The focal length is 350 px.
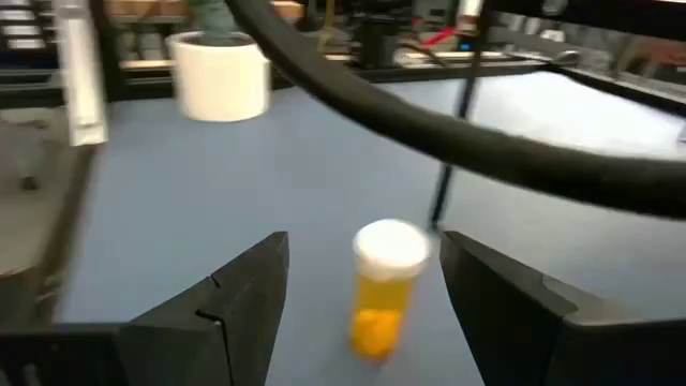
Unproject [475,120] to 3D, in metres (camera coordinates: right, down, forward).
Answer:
(0.169, -0.088, 0.428)

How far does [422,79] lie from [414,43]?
0.058 m

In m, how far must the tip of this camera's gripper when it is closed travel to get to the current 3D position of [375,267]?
0.019

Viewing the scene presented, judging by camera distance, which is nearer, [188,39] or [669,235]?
[669,235]

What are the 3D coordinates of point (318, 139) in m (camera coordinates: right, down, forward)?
(-0.019, -0.052, 0.348)

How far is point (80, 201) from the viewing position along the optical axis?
0.783 ft

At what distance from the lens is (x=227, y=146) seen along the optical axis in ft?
1.054

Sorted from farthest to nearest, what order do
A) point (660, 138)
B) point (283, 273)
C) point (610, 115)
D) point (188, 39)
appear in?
point (610, 115) → point (660, 138) → point (188, 39) → point (283, 273)

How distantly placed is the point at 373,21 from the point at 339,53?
0.093m

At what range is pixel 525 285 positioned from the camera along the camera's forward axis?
71 mm

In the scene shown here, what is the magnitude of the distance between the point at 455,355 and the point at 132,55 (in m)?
0.443

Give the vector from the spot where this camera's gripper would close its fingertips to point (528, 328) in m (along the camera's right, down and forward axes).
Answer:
(0.027, 0.008, -0.042)

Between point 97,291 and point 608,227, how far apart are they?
0.338 m

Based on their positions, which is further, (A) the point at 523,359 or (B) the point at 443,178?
(B) the point at 443,178

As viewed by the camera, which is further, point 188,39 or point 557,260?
point 188,39

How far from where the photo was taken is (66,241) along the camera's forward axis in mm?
205

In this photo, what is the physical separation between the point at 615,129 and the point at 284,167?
16.87 inches

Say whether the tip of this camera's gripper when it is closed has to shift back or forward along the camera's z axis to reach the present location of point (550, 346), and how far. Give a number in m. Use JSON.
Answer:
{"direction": "back", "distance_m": 0.048}

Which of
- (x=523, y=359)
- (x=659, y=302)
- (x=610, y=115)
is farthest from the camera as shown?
(x=610, y=115)

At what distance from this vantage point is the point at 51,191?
247 mm

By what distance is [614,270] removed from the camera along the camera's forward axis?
0.722 feet

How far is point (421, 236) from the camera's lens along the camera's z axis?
0.448ft

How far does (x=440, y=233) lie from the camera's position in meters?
0.239

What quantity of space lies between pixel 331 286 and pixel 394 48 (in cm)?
42.3

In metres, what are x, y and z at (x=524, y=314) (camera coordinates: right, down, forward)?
(0.037, 0.024, 0.068)

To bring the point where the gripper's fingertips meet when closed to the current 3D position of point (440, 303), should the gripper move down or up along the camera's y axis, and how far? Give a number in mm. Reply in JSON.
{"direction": "down", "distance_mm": 42}

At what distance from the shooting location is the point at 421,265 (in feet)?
0.426
